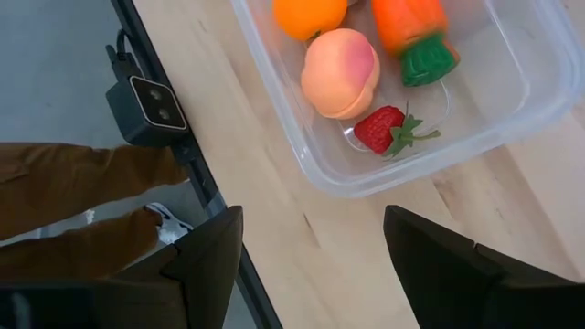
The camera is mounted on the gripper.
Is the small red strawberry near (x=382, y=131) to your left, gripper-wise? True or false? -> False.
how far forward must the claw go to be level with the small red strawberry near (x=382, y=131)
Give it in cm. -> About 9.0 cm along the axis.
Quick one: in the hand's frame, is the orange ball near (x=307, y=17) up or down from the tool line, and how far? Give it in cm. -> It's 7.8 cm up in the gripper's frame.
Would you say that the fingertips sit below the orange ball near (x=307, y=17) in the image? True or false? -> True.
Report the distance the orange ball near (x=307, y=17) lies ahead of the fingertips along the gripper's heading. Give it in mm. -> I'd say 114 mm.
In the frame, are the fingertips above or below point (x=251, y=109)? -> In the frame, the fingertips are below point (x=251, y=109).
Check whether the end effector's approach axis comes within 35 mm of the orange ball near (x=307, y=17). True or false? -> False.
